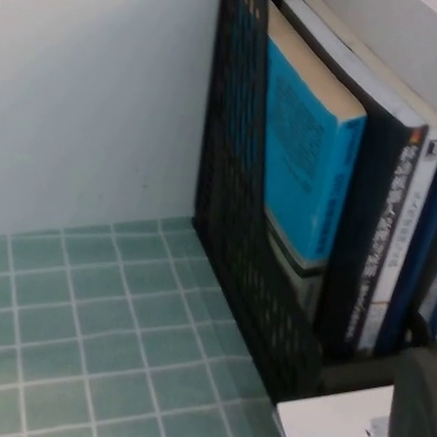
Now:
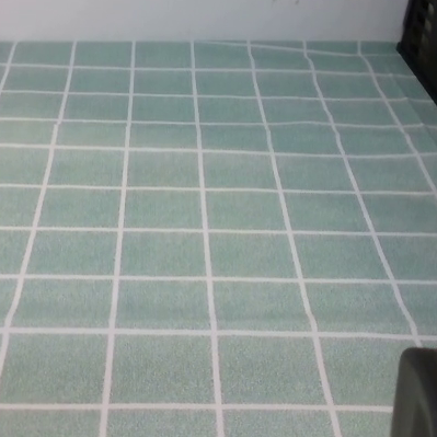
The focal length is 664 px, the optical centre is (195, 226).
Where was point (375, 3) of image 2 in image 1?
[170, 191]
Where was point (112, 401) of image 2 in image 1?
out of view
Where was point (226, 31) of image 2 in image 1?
[41, 223]
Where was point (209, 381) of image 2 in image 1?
out of view
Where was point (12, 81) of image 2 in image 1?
out of view
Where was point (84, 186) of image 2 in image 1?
out of view
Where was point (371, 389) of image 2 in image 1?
out of view
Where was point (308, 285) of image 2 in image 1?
out of view
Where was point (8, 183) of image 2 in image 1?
out of view
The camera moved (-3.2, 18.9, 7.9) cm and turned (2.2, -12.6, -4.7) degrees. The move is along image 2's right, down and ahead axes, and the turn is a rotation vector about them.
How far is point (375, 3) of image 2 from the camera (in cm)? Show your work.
Match in image 1: (170, 191)
Lens distortion: small
Without the rotation = (170, 191) rotated by (-2.2, 12.6, 4.7) degrees = (319, 220)
Shift in y = 220 - 3 = 217 px
Pixels from centre = 220 - 226 = -6 px
Depth = (focal length × move down - pixels from centre × move ahead) / shift = (664 × 18.9 - (-6) × 7.9) / 217 = (12549.6 - (-47.4)) / 217 = 12597 / 217 = 58.1 cm
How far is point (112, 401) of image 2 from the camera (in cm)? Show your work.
Match in image 1: out of view, so can't triangulate
Depth ≈ 30.1 cm
